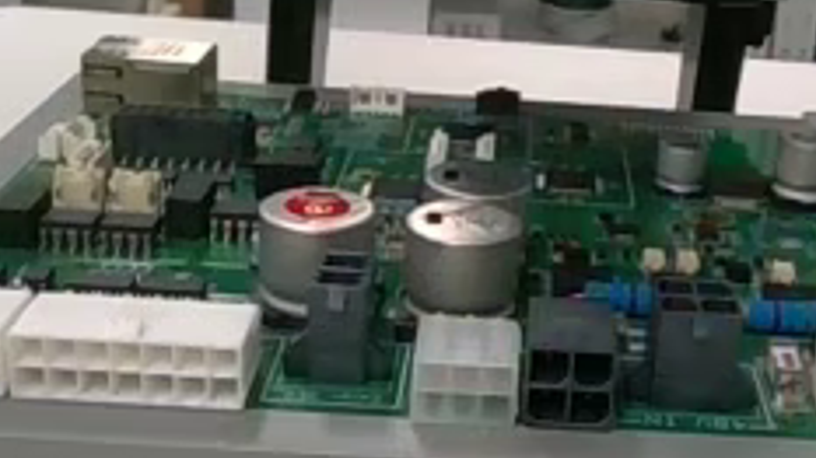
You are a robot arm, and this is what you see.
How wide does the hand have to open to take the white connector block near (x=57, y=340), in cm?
1.5 cm
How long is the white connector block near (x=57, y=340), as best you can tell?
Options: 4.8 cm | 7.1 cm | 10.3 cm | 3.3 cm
3.3 cm
